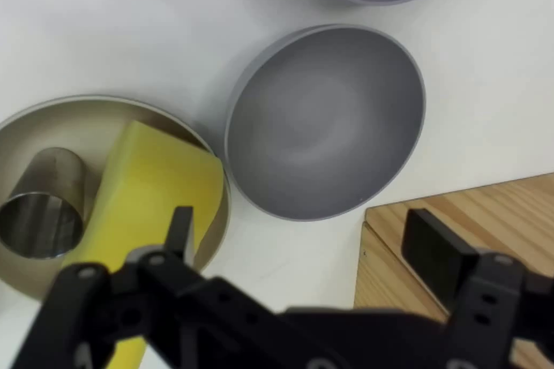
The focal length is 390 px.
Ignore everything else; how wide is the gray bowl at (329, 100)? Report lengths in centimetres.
That'd be about 16.1 cm.
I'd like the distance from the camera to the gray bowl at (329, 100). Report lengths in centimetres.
Looks like 37.7 cm.
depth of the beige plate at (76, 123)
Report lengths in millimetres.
Looks like 333 mm.
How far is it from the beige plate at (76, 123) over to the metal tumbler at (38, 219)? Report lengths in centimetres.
Somewhere around 8.7 cm.
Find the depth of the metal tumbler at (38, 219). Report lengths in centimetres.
The metal tumbler at (38, 219) sits about 29.8 cm away.
